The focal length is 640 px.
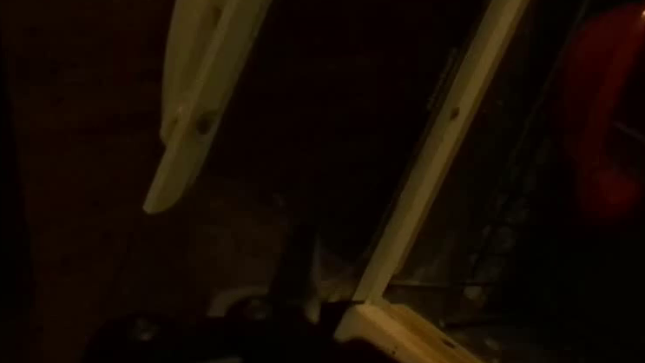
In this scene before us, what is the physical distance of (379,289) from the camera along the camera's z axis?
385 millimetres

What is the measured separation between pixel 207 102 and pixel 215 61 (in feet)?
0.05

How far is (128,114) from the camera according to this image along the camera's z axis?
0.859 feet

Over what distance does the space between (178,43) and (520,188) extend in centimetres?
27.8

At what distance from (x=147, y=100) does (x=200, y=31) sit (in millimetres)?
42

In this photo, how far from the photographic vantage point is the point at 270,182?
1.082 ft

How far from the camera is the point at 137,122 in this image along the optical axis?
10.48 inches

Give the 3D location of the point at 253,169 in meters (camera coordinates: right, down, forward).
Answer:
(-0.034, -0.006, 0.319)

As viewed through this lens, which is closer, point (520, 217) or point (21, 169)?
point (21, 169)

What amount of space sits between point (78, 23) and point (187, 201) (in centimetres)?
9.6

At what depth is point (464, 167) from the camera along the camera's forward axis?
40.1cm

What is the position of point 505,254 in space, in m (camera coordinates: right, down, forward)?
(0.130, 0.051, 0.443)

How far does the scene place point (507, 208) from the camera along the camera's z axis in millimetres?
442

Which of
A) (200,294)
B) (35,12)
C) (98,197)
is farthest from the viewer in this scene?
(200,294)

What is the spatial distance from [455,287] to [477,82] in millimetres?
160

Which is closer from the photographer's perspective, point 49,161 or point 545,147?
point 49,161

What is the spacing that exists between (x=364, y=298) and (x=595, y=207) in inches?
5.68

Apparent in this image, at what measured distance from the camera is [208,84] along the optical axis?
0.779ft

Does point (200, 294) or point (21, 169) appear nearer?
point (21, 169)

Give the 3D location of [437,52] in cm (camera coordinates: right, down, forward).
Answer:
(6.8, -7.6, 37.0)

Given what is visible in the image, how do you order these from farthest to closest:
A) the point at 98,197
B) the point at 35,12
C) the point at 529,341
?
the point at 529,341 > the point at 98,197 > the point at 35,12

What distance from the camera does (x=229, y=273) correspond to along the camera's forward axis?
0.34 metres

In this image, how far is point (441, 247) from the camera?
1.436 feet
